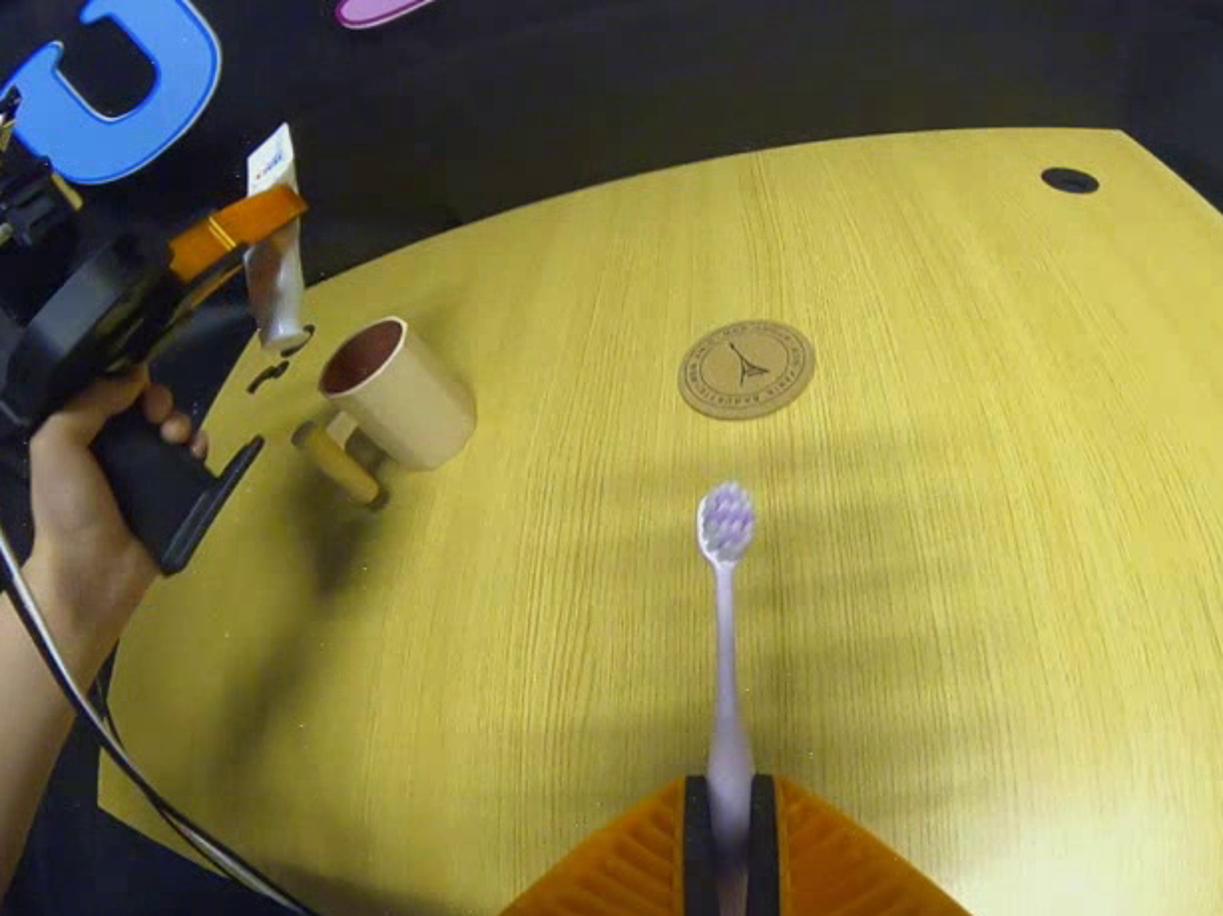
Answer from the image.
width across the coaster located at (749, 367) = 3 inches
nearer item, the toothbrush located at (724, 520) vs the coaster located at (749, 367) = The toothbrush
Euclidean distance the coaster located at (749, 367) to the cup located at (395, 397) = 9 inches
